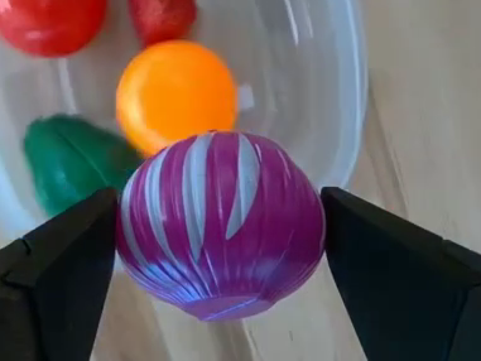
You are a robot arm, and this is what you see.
### Pulled directly away from the camera, would the purple-and-white striped ball at pixel <220, 224> lead the way ahead of the orange ball at pixel <176, 96>?
No

### If a horizontal line swept up the image from its bottom edge, which would it touch first, the purple-and-white striped ball at pixel <220, 224> or the orange ball at pixel <176, 96>?
The purple-and-white striped ball

### Using a heat-style depth colormap where near is light and far is dark, would the purple-and-white striped ball at pixel <220, 224> or the orange ball at pixel <176, 96> be the darker patch? Answer the orange ball at pixel <176, 96> or the purple-and-white striped ball at pixel <220, 224>.
The orange ball

